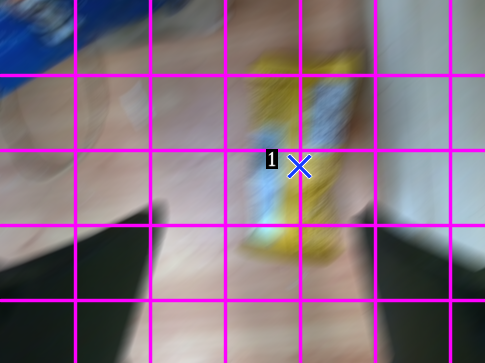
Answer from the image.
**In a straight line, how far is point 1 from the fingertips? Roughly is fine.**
Around 6 cm, I'd say.

